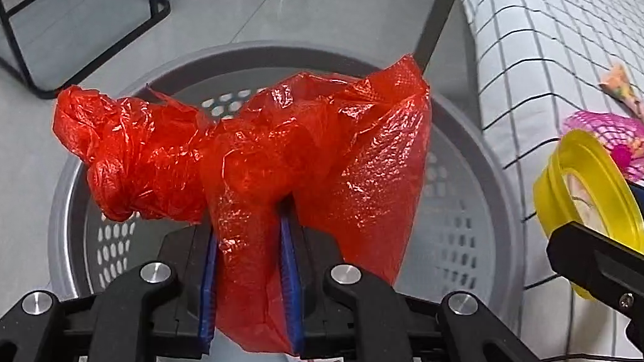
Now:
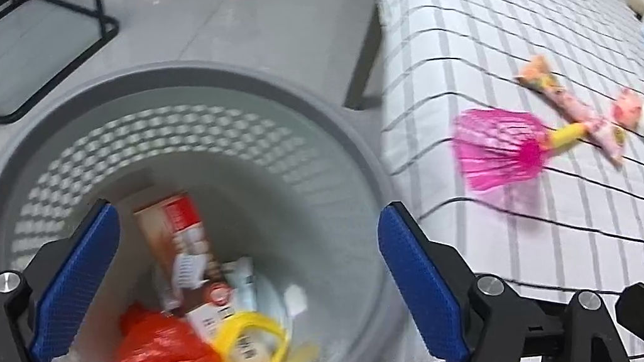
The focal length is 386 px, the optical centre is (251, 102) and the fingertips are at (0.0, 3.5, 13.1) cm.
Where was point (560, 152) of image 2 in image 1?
[642, 160]
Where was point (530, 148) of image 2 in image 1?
[622, 153]
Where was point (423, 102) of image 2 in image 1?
[526, 101]
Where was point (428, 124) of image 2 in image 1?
[533, 124]
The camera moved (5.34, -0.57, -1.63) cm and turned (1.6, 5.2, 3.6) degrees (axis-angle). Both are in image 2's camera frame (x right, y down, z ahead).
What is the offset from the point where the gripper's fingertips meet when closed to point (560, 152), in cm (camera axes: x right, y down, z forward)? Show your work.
Same point in image 1: (642, 160)
Lens distortion: too large to triangulate
Depth ≈ 22.3 cm
Right of the camera ≈ 23.6 cm
Down from the camera ≈ 3.8 cm
From the fingertips = (right, down, depth) - fingertips = (23.6, 3.8, 22.3) - (0.0, 3.5, 13.1) = (23.6, 0.3, 9.2) cm
Between the fingers? no
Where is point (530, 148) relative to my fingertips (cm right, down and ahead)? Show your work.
Same point in image 1: (622, 153)
Lens distortion: too large to triangulate
Depth ≈ 20.9 cm
Right of the camera ≈ 18.8 cm
Down from the camera ≈ 3.1 cm
From the fingertips = (right, down, depth) - fingertips = (18.8, 3.1, 20.9) - (0.0, 3.5, 13.1) = (18.8, -0.4, 7.8) cm
Between the fingers? no
